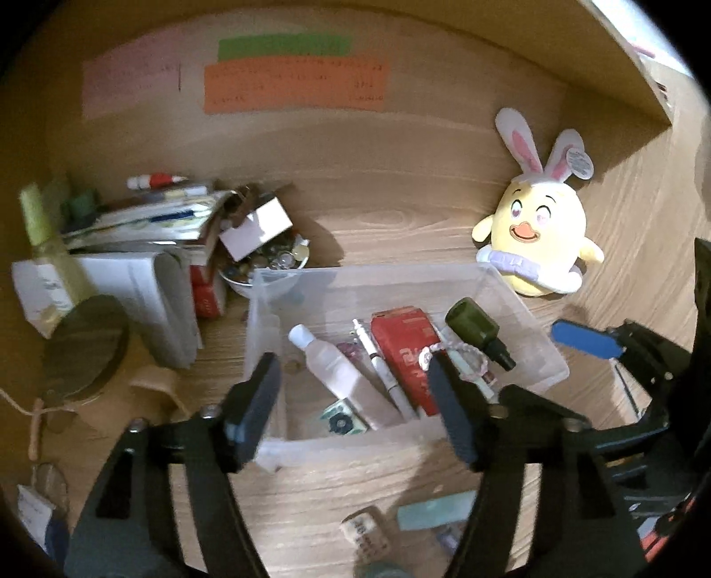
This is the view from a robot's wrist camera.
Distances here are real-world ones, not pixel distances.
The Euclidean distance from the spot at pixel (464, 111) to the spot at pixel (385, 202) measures 18 cm.
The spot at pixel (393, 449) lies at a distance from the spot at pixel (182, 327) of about 22 cm.
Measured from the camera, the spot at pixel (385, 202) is 36 cm away.
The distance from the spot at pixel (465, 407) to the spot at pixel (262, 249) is 27 cm.
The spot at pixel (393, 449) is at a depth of 20 cm.
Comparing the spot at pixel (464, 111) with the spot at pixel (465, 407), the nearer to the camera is the spot at pixel (465, 407).
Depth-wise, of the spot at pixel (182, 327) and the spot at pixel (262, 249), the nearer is the spot at pixel (182, 327).
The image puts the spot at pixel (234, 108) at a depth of 23 cm.
